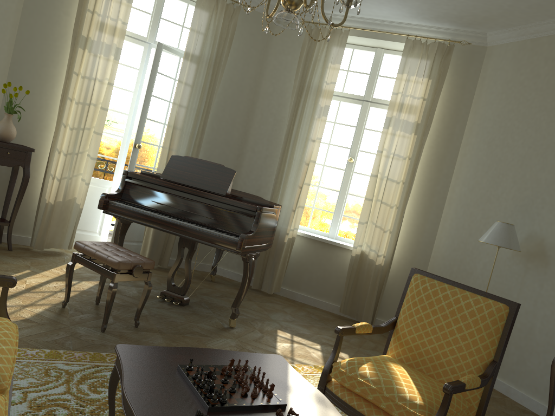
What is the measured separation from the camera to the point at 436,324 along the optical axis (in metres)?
2.77

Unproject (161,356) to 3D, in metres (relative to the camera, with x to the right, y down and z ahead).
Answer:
(-0.53, 0.68, 2.22)

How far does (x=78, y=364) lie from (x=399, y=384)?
1934 mm

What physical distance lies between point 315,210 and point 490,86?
2.56 m

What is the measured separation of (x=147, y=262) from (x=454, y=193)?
3.56m

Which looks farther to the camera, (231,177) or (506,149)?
(506,149)

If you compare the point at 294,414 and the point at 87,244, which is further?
the point at 87,244

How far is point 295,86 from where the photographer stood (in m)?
6.04

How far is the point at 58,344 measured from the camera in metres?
3.20

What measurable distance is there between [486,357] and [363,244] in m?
3.29

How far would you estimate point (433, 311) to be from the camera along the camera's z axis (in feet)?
9.19

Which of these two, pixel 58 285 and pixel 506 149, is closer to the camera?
pixel 58 285

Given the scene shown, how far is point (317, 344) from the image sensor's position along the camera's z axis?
4558 millimetres

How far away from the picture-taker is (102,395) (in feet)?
8.82

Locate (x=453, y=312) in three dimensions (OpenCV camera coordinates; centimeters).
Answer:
(99, 59, 272)

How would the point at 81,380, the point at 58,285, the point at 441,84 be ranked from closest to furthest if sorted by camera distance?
the point at 81,380 → the point at 58,285 → the point at 441,84

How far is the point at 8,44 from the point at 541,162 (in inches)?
219

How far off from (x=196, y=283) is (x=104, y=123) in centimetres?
213

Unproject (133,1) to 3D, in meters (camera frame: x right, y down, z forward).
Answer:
(-1.63, -2.34, 5.43)

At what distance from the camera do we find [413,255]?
5692 millimetres

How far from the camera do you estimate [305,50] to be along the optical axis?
235 inches

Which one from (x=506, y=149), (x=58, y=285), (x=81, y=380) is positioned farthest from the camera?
(x=506, y=149)

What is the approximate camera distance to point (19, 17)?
5.15m
